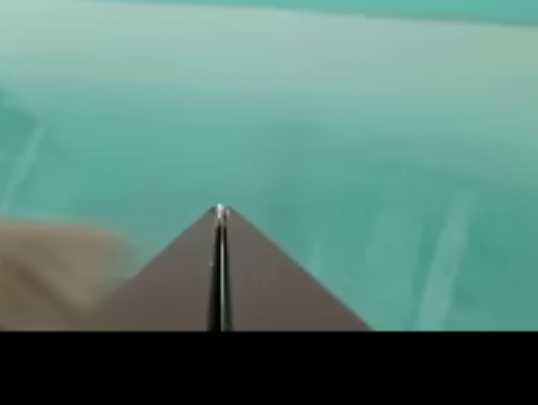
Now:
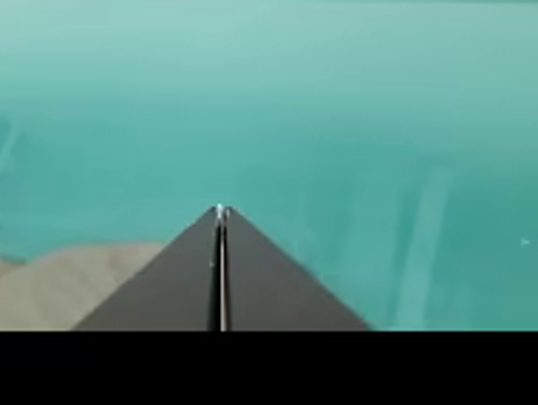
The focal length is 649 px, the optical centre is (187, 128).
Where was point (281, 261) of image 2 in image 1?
on the gripper
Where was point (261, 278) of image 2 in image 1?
on the gripper
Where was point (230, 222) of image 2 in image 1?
on the gripper
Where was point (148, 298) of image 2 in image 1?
on the gripper
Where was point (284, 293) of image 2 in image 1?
on the gripper
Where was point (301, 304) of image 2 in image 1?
on the gripper
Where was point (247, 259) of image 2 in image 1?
on the gripper
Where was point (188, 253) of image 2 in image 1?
on the gripper
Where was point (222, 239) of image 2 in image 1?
on the gripper
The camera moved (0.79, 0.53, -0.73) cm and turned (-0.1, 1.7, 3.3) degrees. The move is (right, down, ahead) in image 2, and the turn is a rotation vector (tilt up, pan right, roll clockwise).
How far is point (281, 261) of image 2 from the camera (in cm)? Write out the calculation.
Same point in image 1: it moves with the camera, so can't triangulate
Depth ≈ 13.1 cm
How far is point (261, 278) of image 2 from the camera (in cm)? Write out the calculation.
Same point in image 1: it moves with the camera, so can't triangulate
Depth ≈ 12.2 cm
